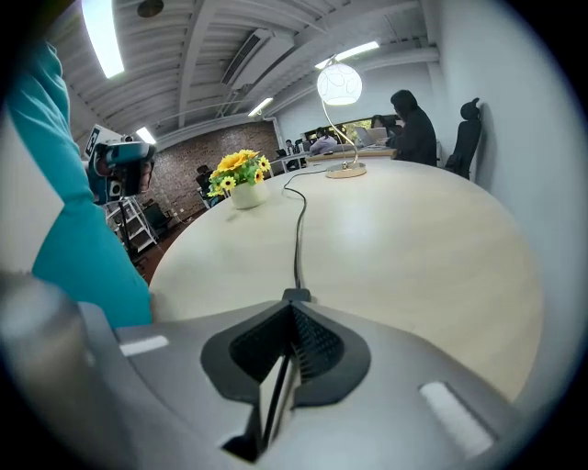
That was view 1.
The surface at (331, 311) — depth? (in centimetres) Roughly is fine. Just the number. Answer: 9
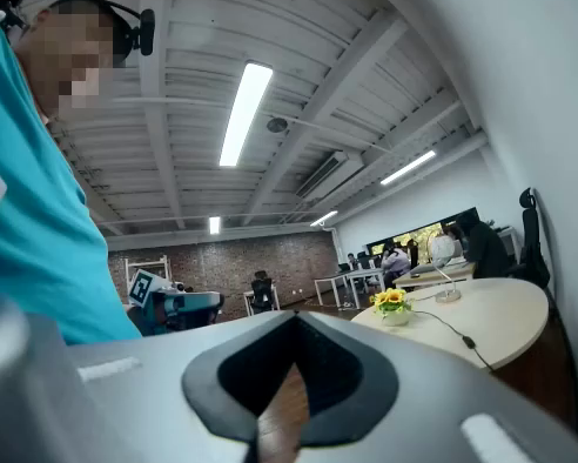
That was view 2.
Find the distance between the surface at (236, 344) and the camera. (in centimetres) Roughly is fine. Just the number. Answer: 7
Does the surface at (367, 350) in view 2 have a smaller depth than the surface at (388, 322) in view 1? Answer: yes
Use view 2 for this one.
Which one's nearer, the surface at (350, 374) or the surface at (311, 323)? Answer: surface at (350, 374)
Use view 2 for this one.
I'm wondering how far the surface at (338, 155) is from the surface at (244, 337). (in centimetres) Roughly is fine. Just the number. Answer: 371
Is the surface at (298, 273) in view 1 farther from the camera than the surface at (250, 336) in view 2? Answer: yes
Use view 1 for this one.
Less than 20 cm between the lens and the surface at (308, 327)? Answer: yes
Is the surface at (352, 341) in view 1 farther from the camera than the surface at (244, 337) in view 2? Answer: no
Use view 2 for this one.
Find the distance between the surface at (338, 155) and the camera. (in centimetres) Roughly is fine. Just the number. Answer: 327
